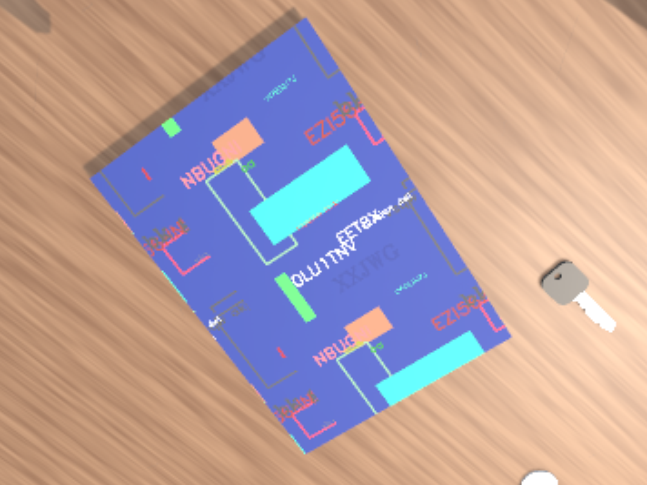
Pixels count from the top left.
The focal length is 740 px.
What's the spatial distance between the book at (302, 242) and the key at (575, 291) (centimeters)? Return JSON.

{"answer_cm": 15.0}

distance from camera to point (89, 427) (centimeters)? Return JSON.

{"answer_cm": 43.2}

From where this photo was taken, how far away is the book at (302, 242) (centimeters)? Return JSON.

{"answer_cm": 39.0}

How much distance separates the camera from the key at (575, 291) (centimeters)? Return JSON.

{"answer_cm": 40.7}

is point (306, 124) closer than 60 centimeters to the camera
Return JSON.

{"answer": true}

